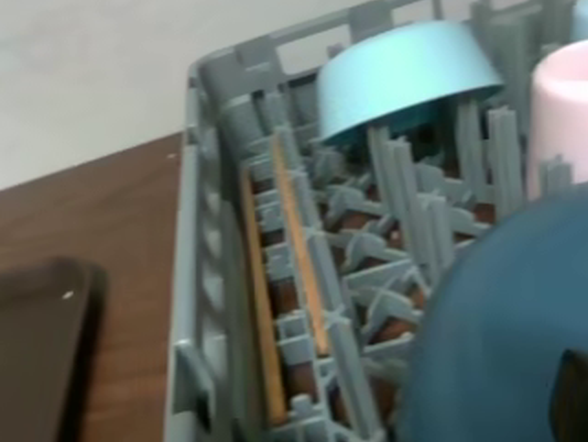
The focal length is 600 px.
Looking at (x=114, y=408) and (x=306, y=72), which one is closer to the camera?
(x=114, y=408)

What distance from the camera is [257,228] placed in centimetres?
40.4

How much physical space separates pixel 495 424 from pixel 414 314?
0.466 ft

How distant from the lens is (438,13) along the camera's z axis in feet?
1.607

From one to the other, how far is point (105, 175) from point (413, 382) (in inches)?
17.83

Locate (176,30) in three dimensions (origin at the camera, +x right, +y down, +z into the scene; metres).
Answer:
(-0.113, -0.183, 0.553)

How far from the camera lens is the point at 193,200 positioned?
0.956ft

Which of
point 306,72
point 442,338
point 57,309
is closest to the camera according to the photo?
point 442,338

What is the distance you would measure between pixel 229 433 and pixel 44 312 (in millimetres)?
247

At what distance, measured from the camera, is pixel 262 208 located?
1.387 feet

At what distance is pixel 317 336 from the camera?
0.307 metres

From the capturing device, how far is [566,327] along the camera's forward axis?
172 millimetres

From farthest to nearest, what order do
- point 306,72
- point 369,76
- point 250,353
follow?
point 306,72 → point 369,76 → point 250,353

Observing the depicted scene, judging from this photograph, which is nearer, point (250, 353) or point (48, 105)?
point (250, 353)

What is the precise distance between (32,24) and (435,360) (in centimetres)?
49.9

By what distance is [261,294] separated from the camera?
1.133 feet

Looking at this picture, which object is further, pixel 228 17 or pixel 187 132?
pixel 228 17

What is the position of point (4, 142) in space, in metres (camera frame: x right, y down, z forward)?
(-0.299, -0.081, 0.587)

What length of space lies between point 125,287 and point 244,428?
0.208 metres

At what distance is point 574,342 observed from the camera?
0.167 m

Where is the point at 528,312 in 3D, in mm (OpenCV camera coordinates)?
(68, 26, 181)

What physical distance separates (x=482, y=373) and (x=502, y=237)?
54mm

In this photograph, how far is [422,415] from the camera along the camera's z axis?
18.3 cm
